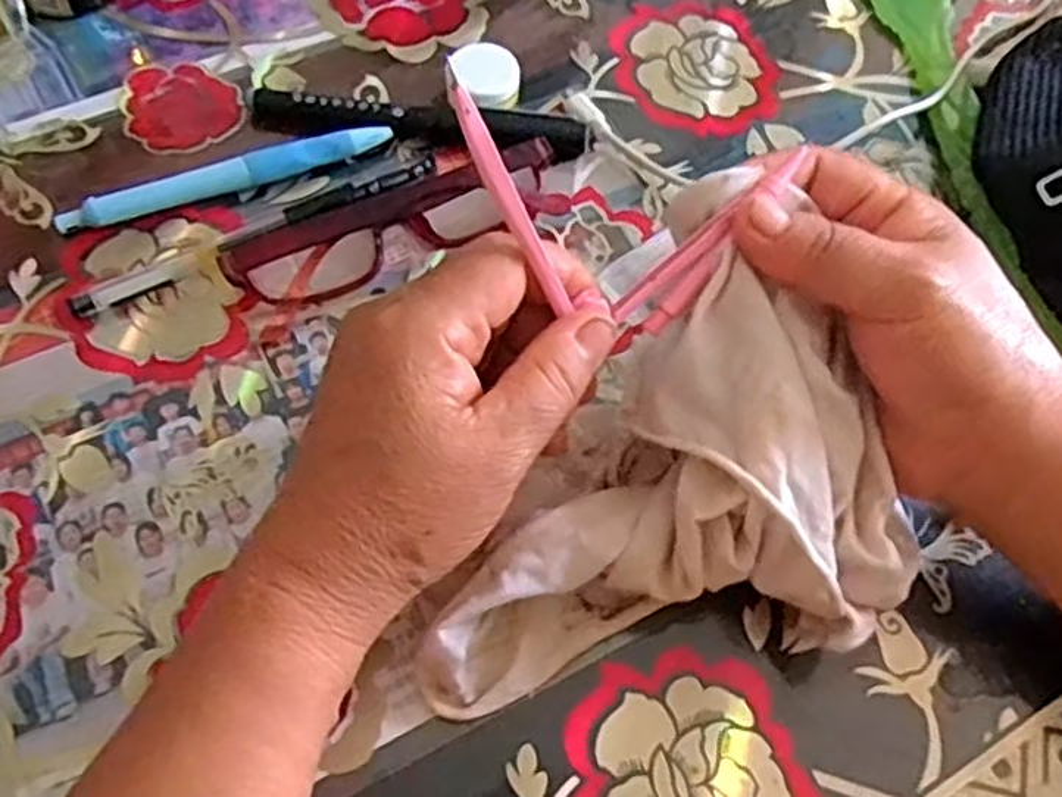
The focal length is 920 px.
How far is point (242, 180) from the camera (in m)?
0.357
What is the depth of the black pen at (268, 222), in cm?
35.3
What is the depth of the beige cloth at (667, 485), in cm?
27.9
